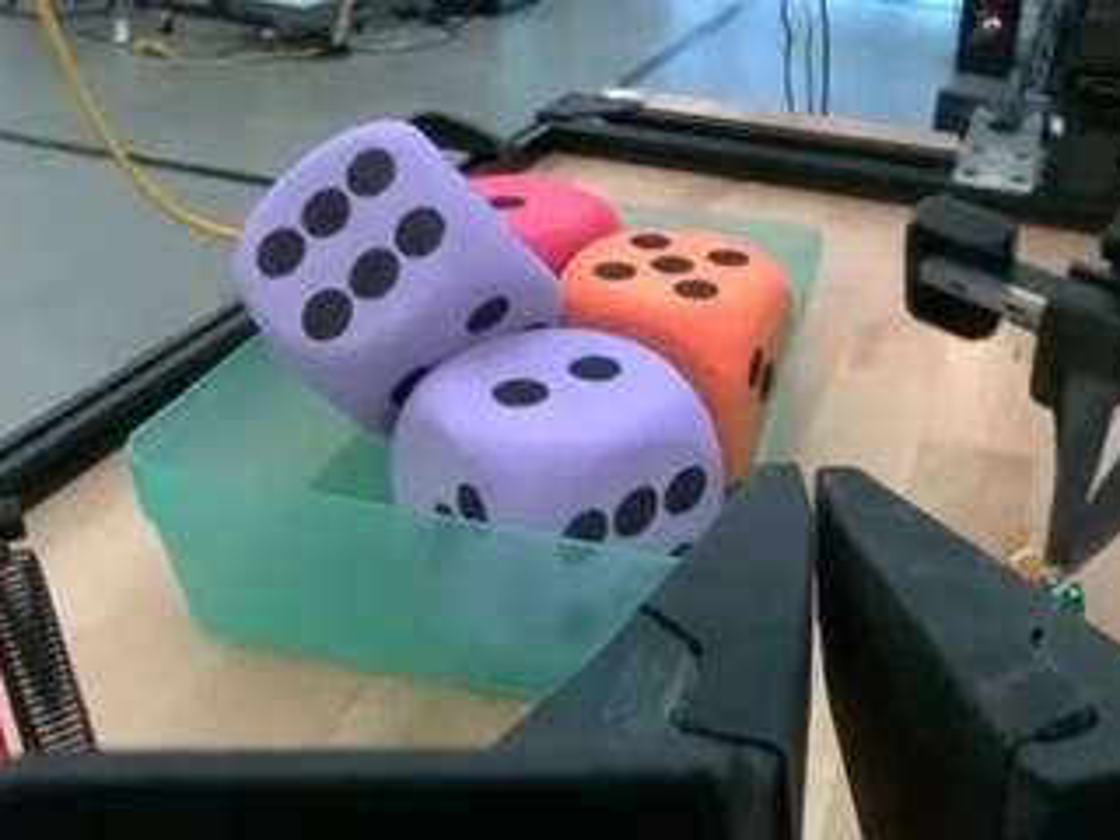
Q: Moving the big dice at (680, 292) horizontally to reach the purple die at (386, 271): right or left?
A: left
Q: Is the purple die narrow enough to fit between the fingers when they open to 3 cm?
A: no
